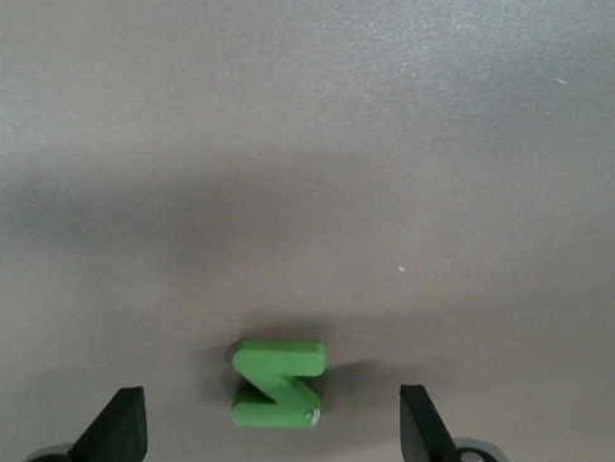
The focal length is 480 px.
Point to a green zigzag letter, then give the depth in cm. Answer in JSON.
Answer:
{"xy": [278, 377], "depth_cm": 16.7}

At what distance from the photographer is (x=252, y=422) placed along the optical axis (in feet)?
0.567

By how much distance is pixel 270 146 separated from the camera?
0.155 m

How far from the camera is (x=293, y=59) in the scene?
0.149 m

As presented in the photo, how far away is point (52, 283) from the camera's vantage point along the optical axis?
0.539 ft

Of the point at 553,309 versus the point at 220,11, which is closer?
the point at 220,11

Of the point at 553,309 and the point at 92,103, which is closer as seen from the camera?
the point at 92,103

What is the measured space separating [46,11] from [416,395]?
159 millimetres

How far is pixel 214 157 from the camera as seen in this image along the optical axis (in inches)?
6.13

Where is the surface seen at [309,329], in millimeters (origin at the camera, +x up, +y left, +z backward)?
(-35, -1, -171)

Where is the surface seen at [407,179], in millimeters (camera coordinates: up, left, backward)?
(17, -33, -159)

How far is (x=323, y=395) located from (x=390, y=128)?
0.322ft

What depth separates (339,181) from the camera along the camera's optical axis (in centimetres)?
15.9

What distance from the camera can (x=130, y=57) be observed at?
0.484 feet

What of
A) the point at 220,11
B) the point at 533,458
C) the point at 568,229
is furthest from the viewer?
the point at 533,458

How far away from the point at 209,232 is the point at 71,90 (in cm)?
6.2

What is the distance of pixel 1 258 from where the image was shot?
6.36 inches

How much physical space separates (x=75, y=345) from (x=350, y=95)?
0.129 meters
